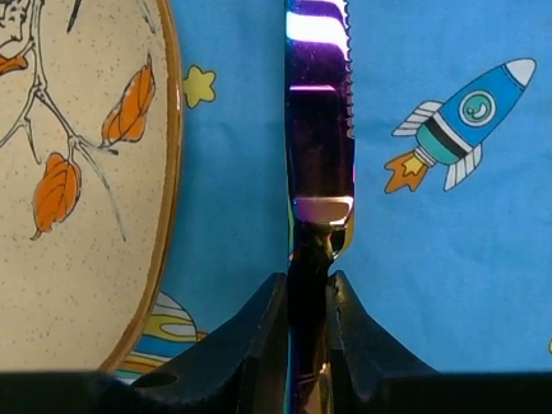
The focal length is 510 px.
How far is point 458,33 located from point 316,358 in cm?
10.9

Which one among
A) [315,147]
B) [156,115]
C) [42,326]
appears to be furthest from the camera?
[42,326]

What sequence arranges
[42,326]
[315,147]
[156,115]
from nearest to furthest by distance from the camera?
[315,147] → [156,115] → [42,326]

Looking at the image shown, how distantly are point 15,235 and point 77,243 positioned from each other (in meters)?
0.021

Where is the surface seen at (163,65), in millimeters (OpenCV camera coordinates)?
(-33, -42, 153)

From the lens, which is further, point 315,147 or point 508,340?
point 508,340

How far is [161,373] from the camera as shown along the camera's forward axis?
78 millimetres

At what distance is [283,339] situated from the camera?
12.0cm

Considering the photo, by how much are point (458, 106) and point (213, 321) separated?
4.33 inches

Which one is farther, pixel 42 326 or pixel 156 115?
pixel 42 326

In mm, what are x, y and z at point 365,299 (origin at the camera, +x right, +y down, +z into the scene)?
(31, 32, 171)

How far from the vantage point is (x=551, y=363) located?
0.547ft

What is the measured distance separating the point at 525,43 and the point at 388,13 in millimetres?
45

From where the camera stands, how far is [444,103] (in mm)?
158

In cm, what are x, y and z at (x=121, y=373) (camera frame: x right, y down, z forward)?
(-5.5, 6.0, 18.5)

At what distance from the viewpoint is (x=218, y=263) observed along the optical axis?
174 mm

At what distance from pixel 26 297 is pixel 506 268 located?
16.4cm

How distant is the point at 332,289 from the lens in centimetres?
12.3

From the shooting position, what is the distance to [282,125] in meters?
0.165

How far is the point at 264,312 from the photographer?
4.24 inches

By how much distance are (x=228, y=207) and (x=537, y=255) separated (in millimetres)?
105

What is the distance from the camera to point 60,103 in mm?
167
